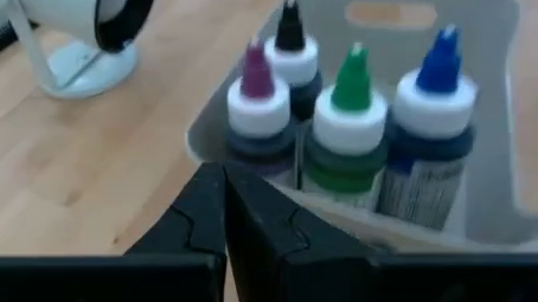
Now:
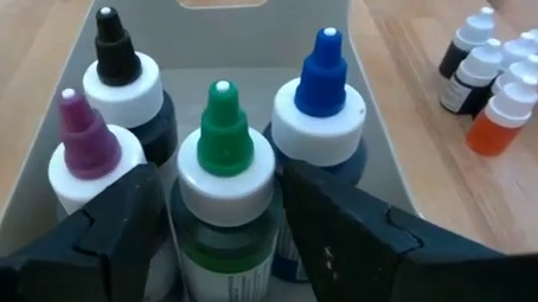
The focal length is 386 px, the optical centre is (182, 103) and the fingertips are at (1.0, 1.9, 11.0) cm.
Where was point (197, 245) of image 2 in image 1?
[316, 163]
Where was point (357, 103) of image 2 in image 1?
[466, 93]
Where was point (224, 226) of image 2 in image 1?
[338, 153]
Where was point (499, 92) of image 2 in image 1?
out of view
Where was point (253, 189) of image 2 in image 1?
[363, 124]
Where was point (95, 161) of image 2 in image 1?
[260, 93]
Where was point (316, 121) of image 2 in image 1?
[427, 98]
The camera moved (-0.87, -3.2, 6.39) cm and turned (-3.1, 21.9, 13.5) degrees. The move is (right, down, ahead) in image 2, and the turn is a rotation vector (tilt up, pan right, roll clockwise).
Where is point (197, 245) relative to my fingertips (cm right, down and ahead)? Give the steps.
Same point in image 1: (316, 163)
Lens distortion: small
With the camera's turn undone = (316, 163) rotated by (3.1, -21.9, -13.5) degrees = (172, 125)
Parallax in y = 125 - 245 = -120 px
Pixels from centre = 125 - 103 = 22 px
Depth = (focal length * move down - pixels from centre * move ahead) / parallax = (386 * (-3.2) - 22 * 6.39) / (-120) = (-1235.2 - 140.58) / (-120) = -1375.78 / (-120) = 11.5 cm
Right of the camera = (x - centre x) * depth / focal length = (197 - 182) * 11.5 / 386 = 0.4 cm
Down from the camera = (y - centre y) * depth / focal length = (245 - 103) * 11.5 / 386 = 4.2 cm
From the fingertips = (right, down, depth) - fingertips = (0.4, 4.2, 11.5) - (1.0, 1.9, 11.0) = (-0.6, 2.3, 0.5) cm
If I closed now, would that point be between the fingertips? no
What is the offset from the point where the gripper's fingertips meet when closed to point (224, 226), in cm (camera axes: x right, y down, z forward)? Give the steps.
Same point in image 1: (338, 153)
Lens distortion: small
With the camera's turn undone = (338, 153) rotated by (3.1, -21.9, -13.5) degrees = (188, 111)
Parallax in y = 111 - 226 = -115 px
Pixels from centre = 111 - 103 = 8 px
Depth = (focal length * move down - pixels from centre * move ahead) / parallax = (386 * (-3.2) - 8 * 6.39) / (-115) = (-1235.2 - 51.12) / (-115) = -1286.32 / (-115) = 11.2 cm
Right of the camera = (x - centre x) * depth / focal length = (224 - 182) * 11.2 / 386 = 1.2 cm
Down from the camera = (y - centre y) * depth / focal length = (226 - 103) * 11.2 / 386 = 3.6 cm
From the fingertips = (right, down, depth) - fingertips = (1.2, 3.6, 11.2) - (1.0, 1.9, 11.0) = (0.2, 1.7, 0.2) cm
If I closed now, would that point be between the fingertips? maybe
